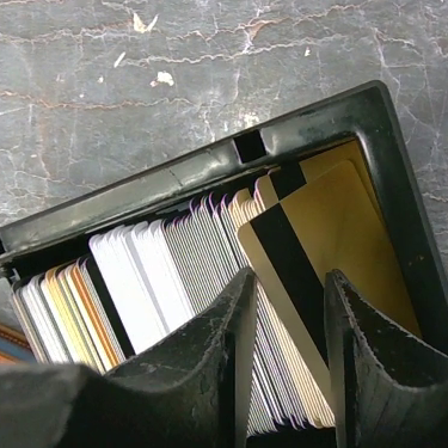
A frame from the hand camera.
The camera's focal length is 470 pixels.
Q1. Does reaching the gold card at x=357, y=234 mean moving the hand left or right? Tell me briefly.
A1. It's right for the gold card at x=357, y=234.

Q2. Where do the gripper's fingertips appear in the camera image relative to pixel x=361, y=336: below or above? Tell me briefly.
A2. In the camera image, the gripper's fingertips are above pixel x=361, y=336.

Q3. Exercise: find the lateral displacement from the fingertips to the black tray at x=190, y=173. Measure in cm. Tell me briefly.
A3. It comes to 2.5 centimeters to the left.

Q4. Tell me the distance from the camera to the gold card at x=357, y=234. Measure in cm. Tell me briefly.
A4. The camera is 15.3 centimeters from the gold card at x=357, y=234.

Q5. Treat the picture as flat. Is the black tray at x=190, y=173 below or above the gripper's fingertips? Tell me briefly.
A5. The black tray at x=190, y=173 appears above the gripper's fingertips in the picture.

